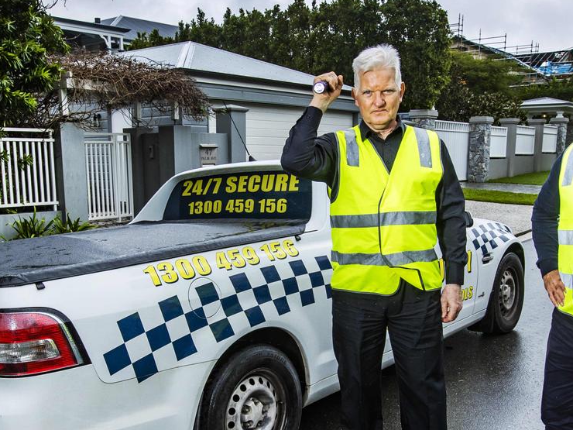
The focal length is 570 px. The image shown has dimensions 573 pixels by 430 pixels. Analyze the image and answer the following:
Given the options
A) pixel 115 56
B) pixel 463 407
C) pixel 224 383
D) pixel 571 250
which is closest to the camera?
pixel 571 250

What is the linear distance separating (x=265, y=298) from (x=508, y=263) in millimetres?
2593

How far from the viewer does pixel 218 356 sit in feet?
8.07

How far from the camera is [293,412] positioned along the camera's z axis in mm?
2814

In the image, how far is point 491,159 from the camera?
58.9ft

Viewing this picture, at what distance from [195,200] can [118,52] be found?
27.4ft

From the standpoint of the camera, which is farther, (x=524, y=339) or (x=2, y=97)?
(x=2, y=97)

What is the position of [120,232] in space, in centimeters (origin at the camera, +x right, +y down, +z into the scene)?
(-93, 10, 339)

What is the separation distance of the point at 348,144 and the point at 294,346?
3.49ft

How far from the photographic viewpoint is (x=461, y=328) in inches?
154

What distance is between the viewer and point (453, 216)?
2.46 meters

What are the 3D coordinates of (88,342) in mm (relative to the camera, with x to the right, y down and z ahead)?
(-692, 451, 2137)

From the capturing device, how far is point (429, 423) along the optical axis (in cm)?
242

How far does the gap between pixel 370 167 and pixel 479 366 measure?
2.23 m

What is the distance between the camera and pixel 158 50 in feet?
46.6

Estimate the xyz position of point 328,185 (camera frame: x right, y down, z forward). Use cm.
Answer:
(20, -13, 260)

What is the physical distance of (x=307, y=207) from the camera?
3.25m

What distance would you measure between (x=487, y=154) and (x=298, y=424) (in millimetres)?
15884

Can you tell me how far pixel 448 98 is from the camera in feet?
96.7

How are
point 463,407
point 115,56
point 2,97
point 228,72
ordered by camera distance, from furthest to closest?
point 228,72 → point 115,56 → point 2,97 → point 463,407

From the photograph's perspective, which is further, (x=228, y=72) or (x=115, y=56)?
(x=228, y=72)

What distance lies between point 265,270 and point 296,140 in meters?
0.68
